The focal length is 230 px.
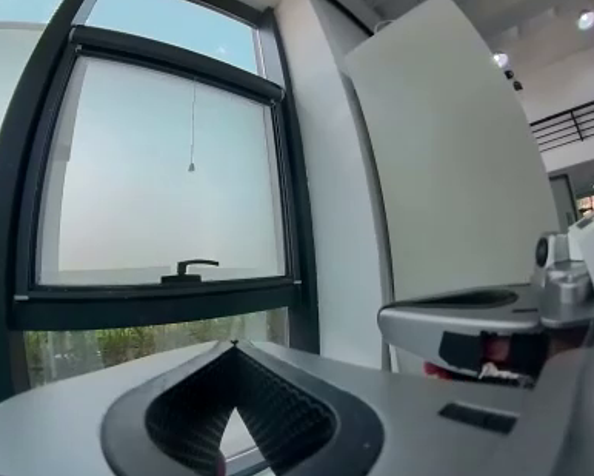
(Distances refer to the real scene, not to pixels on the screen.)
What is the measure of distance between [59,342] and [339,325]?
0.822 metres

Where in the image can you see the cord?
(193, 136)

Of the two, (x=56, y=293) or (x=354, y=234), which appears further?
(x=354, y=234)

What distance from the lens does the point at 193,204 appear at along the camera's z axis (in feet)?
2.168

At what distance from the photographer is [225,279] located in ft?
2.315

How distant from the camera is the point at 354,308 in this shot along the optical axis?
0.738m

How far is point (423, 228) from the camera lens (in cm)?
58.9

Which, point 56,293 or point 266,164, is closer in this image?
point 56,293

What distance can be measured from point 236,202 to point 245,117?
0.385m

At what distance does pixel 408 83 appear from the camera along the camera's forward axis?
0.594m

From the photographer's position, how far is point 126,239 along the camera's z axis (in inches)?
19.84

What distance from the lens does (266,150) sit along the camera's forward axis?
0.928 metres

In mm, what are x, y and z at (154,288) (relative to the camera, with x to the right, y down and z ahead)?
(-344, 130, 494)

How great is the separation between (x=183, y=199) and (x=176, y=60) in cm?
48.7

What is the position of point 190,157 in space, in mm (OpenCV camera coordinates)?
(-337, -265, 674)

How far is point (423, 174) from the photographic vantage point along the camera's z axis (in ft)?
1.928

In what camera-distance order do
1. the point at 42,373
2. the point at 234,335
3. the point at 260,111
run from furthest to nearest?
the point at 260,111 → the point at 234,335 → the point at 42,373

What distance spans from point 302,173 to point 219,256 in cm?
45.0
